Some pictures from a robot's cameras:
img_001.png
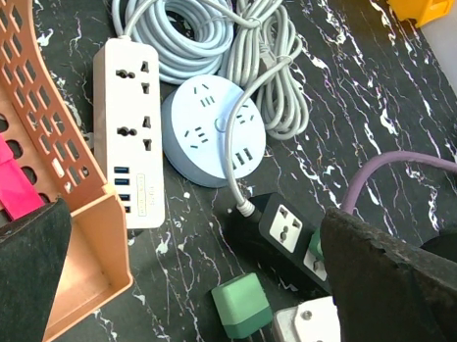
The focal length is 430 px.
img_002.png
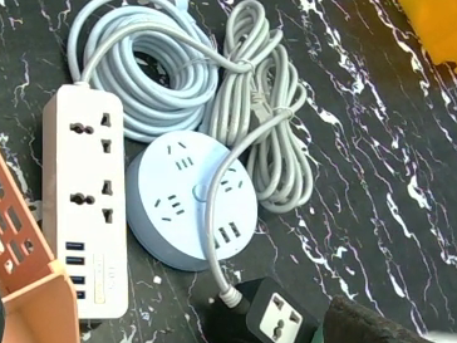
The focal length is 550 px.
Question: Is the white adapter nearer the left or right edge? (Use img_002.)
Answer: left

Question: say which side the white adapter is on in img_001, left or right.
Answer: right

